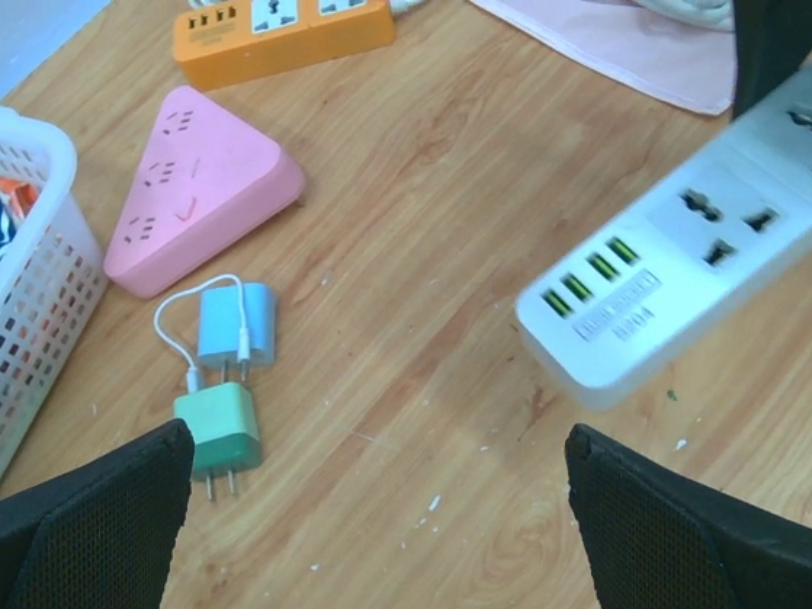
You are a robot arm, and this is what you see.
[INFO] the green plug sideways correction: 90mm left.
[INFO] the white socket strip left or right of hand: Right.
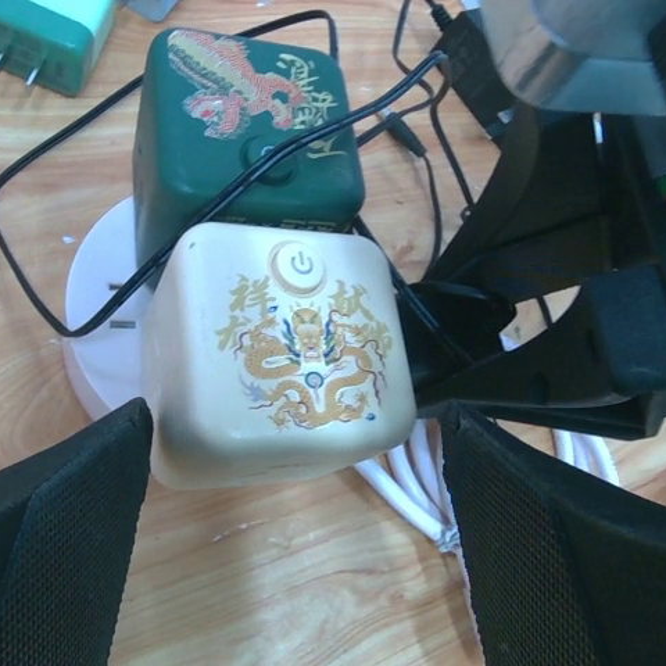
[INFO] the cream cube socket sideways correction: 4mm left.
